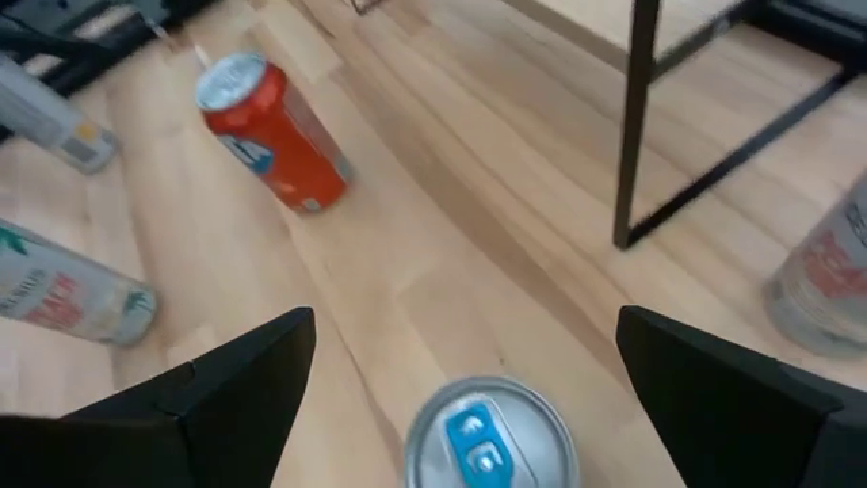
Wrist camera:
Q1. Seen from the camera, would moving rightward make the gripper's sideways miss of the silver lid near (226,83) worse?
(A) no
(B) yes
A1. B

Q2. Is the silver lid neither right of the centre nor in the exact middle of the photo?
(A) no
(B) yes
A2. B

